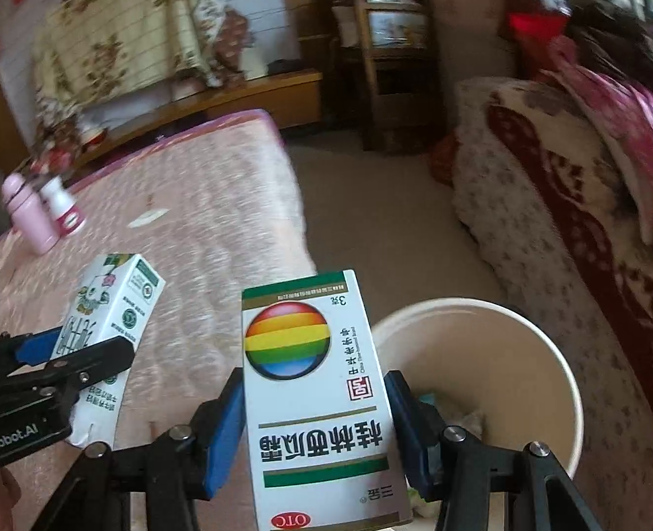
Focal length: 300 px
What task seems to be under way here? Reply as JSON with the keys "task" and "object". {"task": "handling a box with a gripper, possibly to drop it in the bin", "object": "white box with a rainbow-striped circle"}
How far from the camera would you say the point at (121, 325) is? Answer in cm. ~13.6 centimetres.
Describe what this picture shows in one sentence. Two black and blue grippers are in a room with fabric-covered furniture, one at a white box with a rainbow-striped circle near a round bin and the other at a second white box on a pinkish quilted surface.
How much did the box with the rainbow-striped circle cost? Can't tell from the photo.
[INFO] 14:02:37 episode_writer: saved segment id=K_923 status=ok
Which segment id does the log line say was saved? K_923
